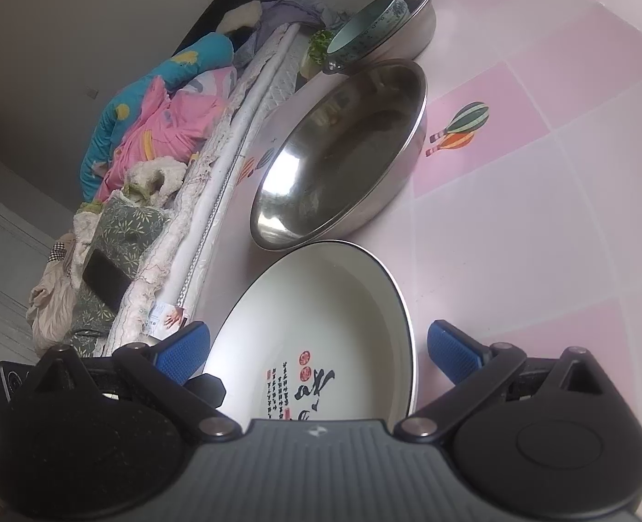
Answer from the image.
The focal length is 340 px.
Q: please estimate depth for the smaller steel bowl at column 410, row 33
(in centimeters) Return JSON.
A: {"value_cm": 27.7}
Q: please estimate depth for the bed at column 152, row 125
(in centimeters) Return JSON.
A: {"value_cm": 85.8}
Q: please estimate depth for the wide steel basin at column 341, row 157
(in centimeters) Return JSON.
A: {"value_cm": 31.9}
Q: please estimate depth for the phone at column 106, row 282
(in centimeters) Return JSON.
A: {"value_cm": 60.6}
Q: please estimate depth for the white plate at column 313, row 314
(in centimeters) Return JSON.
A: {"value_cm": 20.2}
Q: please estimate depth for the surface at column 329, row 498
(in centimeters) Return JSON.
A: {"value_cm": 4.2}
